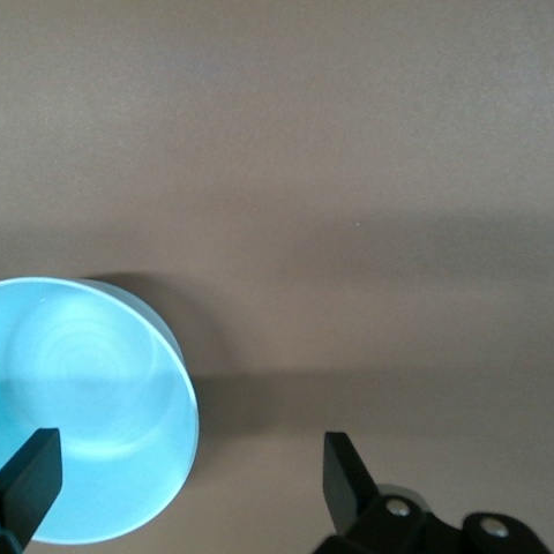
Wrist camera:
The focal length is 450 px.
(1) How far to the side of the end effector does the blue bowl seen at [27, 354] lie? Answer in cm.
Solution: 8.6 centimetres to the left, approximately.
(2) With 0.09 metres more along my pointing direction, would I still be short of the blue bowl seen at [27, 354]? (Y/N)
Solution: N
